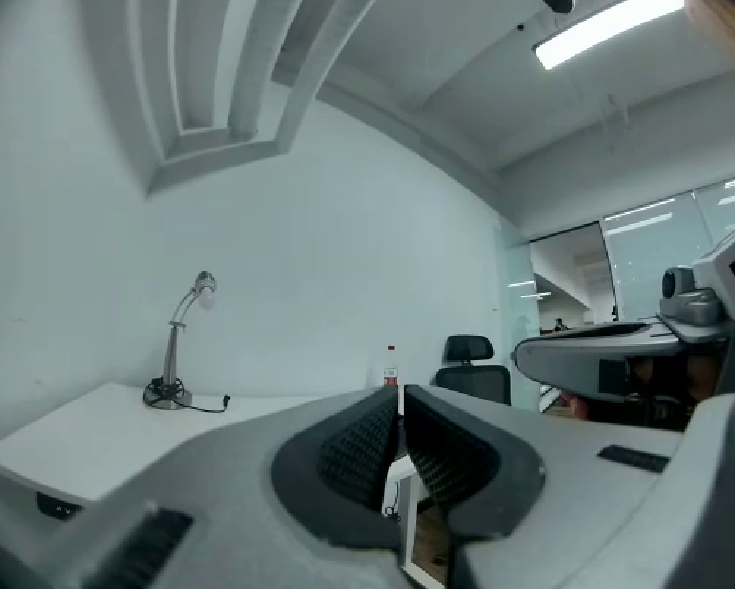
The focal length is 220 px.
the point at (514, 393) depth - 1.75 metres
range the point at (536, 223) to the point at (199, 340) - 3.42 metres
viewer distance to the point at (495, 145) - 2.29 metres
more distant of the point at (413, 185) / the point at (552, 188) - The point at (552, 188)
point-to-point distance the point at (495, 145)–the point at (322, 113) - 2.48 metres
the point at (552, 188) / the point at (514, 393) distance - 2.62 metres
